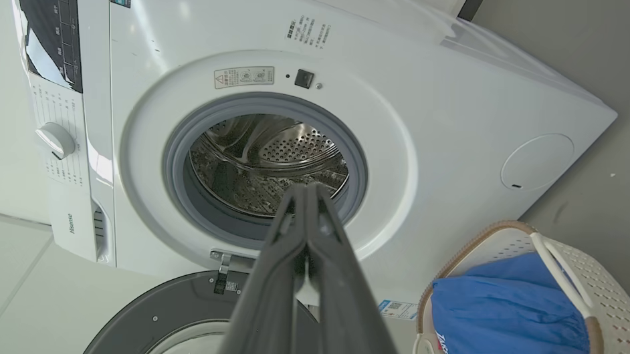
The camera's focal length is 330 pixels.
Between point (434, 214) and point (60, 264), what's closest to the camera?
Point (434, 214).
If I'm looking through this camera, how far away is point (617, 48)?
0.541 m.
In three-dimensional space, how far apart are point (530, 57) and point (434, 214)?
0.378 m.
